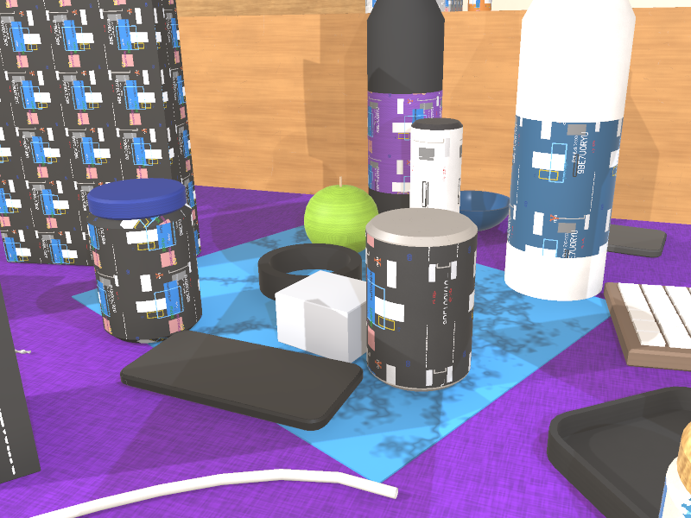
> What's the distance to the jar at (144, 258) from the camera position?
The jar at (144, 258) lies at roughly 49.5 cm from the camera.
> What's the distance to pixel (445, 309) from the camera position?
Pixel (445, 309) lies at roughly 42.6 cm from the camera.
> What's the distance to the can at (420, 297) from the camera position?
The can at (420, 297) lies at roughly 42.1 cm from the camera.
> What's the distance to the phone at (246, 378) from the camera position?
The phone at (246, 378) lies at roughly 45.4 cm from the camera.
